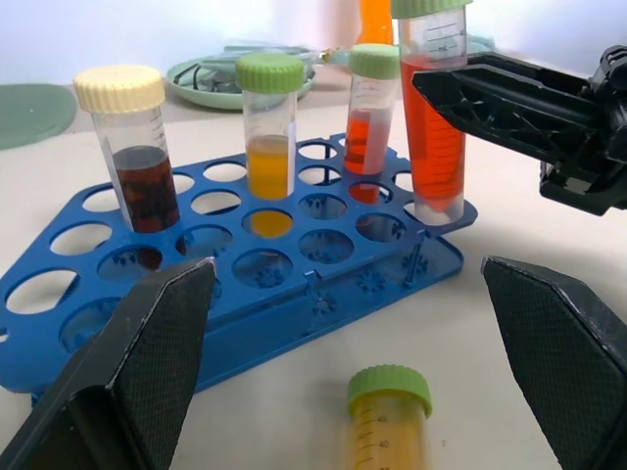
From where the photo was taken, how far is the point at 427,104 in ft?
0.59

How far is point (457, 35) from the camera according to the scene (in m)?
0.16

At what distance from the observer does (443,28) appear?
16.3cm

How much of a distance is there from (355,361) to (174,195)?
0.13 metres

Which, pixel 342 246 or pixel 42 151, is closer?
pixel 342 246

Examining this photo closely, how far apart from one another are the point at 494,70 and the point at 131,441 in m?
0.17

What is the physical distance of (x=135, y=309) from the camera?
6.8 centimetres

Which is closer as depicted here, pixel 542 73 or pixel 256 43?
pixel 542 73

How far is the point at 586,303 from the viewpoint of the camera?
7.0 cm

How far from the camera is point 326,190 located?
0.24 metres

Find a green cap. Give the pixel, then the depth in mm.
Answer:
(269, 73), 185 mm

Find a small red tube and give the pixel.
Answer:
(373, 109)

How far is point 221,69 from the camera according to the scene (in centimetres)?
47.0

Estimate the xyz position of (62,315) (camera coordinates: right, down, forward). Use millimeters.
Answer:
(-100, 32, 153)

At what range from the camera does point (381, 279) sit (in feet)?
0.77

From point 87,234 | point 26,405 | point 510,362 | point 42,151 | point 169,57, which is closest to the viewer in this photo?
point 510,362

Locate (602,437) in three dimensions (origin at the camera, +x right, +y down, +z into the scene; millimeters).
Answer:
(46, 32, 61)

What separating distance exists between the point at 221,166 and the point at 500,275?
246 millimetres

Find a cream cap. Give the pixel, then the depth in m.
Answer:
[120,90], 0.158 m

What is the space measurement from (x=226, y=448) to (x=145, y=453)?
4.25 inches
